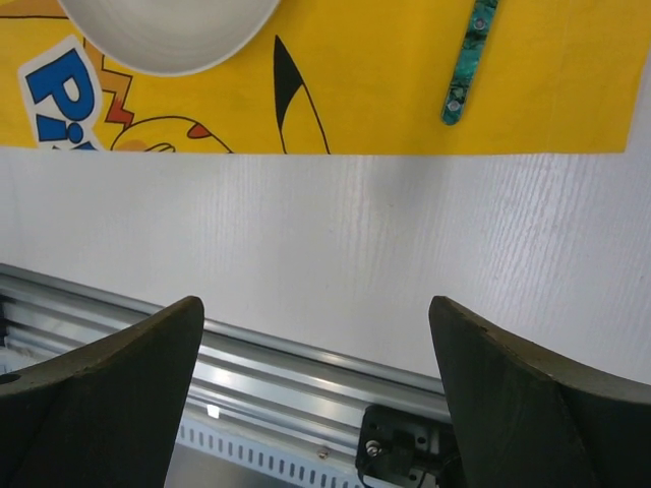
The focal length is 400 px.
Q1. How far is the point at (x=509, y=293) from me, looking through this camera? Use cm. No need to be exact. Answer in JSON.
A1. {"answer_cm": 28}

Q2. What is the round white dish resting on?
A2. It is on a yellow mat with a cartoon design.

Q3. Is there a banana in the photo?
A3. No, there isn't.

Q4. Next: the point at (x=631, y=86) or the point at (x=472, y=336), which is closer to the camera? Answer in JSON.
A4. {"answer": "point at (x=472, y=336)"}

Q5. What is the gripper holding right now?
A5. The gripper isn't holding anything.

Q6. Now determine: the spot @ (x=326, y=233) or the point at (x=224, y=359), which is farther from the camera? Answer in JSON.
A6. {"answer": "point at (x=224, y=359)"}

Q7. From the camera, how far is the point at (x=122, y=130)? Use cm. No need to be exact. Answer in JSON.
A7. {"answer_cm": 32}

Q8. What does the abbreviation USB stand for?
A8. Universal Serial Bus

